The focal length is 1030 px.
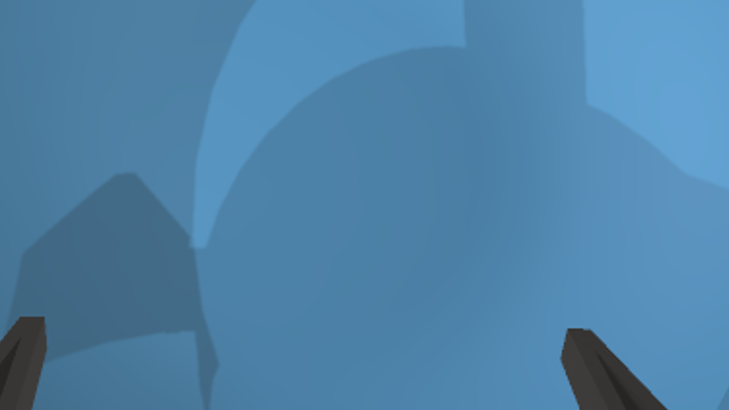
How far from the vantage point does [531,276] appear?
0.185 metres

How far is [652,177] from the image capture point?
184 millimetres

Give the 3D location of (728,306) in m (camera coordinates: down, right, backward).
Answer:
(0.016, 0.058, -0.170)

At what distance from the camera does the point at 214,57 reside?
7.09 inches

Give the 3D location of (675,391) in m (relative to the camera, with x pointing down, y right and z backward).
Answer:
(0.030, 0.049, -0.168)

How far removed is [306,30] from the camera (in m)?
0.184

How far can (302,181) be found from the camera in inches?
7.10

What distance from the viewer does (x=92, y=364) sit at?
0.534 feet

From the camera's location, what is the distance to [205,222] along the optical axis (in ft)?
0.577

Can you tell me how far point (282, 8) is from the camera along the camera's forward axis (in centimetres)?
18.4

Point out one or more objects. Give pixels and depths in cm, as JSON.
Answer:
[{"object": "bowl", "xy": [319, 203], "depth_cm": 18.1}]
